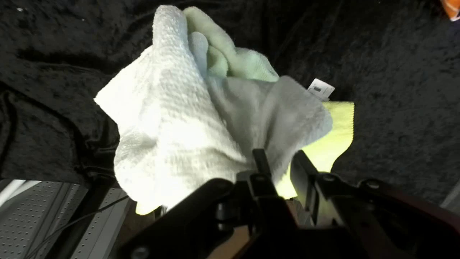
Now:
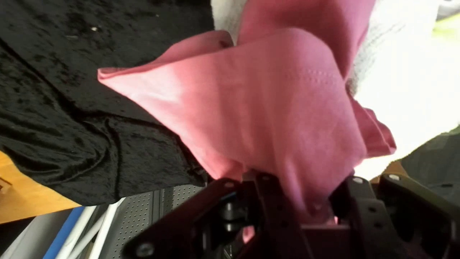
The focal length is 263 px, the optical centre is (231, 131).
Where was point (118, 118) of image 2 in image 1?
[19, 96]
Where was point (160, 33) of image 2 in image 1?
[82, 35]
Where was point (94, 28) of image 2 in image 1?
[20, 9]
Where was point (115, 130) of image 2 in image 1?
[14, 106]
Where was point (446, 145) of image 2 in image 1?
hidden
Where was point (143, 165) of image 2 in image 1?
[35, 151]
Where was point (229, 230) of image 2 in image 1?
on the gripper
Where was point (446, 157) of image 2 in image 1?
hidden
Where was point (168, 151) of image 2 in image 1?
[65, 145]
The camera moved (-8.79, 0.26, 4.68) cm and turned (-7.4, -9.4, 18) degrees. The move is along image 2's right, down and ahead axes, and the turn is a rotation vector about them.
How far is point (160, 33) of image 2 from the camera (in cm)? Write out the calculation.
Same point in image 1: (82, 35)
Lens distortion: small
With the camera's turn undone = (82, 35) rotated by (7.4, 9.4, -18) degrees = (103, 48)
Parallax in x = 103 - 160 = -57 px
Pixels from centre = 103 - 231 = -128 px
Depth = (focal length · move right - pixels from centre · move ahead) / parallax = (263 · (-8.79) - (-128) · 4.68) / (-57) = (-2311.77 - (-599.04)) / (-57) = -1712.73 / (-57) = 30.0 cm
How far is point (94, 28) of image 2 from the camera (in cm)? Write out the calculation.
Same point in image 1: (20, 9)
Lens distortion: small
With the camera's turn undone = (20, 9) rotated by (7.4, 9.4, -18) degrees = (45, 45)
Parallax in x = 45 - 94 = -49 px
Pixels from centre = 45 - 231 = -186 px
Depth = (focal length · move right - pixels from centre · move ahead) / parallax = (263 · (-8.79) - (-186) · 4.68) / (-49) = (-2311.77 - (-870.48)) / (-49) = -1441.29 / (-49) = 29.4 cm
